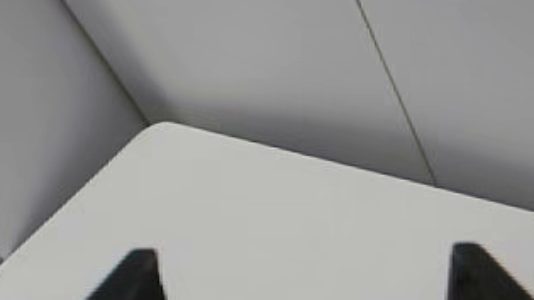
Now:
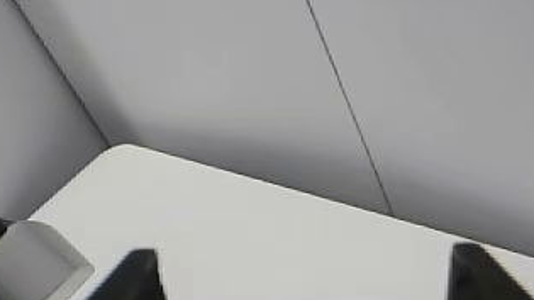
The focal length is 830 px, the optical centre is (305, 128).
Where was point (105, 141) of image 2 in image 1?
[144, 119]
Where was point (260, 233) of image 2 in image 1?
[301, 206]
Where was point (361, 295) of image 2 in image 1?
[407, 267]
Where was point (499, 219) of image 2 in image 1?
out of view
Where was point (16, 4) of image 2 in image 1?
out of view
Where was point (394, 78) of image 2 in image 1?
[434, 43]
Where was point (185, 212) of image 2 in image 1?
[225, 188]
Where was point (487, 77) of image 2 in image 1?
[532, 37]
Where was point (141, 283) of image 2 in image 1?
on the gripper
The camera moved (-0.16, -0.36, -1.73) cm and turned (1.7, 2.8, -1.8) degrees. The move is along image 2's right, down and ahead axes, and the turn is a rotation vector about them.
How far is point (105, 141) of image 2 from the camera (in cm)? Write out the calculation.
In image 1: (144, 119)
Lens distortion: small
With the camera's turn undone = (144, 119) rotated by (-1.7, -2.8, 1.8) degrees = (101, 138)
Disparity in x = 101 - 105 = -4 px, too small to triangulate
Depth ≈ 100.1 cm
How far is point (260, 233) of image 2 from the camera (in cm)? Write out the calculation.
In image 1: (301, 206)
Lens distortion: small
With the camera's turn undone = (301, 206) rotated by (-1.7, -2.8, 1.8) degrees = (257, 230)
Disparity in x = 257 - 260 = -3 px, too small to triangulate
Depth ≈ 70.8 cm
